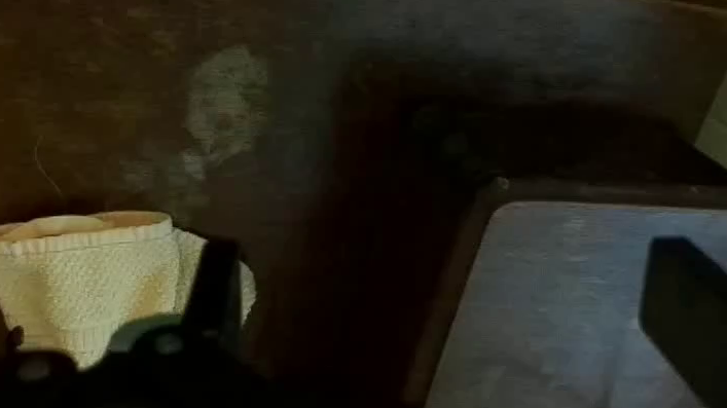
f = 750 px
In camera coordinates, the spot at pixel x=434, y=340 has a depth of 46.9 cm.
The direct distance between the spot at pixel x=434, y=340 and the spot at pixel x=12, y=117 works out to 28.3 cm.
The depth at the spot at pixel x=178, y=239 is 49.4 cm.
The distance of the spot at pixel x=662, y=44 from the spot at pixel x=159, y=157 is about 36.0 cm.
In terms of distance to the camera, between the spot at pixel x=587, y=38 and the spot at pixel x=12, y=117 the larger belongs to the spot at pixel x=587, y=38.
Behind the spot at pixel x=251, y=40, at a greater camera distance, sits the spot at pixel x=662, y=44, by 10.3 cm.
From the lens, the spot at pixel x=159, y=157 is about 46.6 cm away.
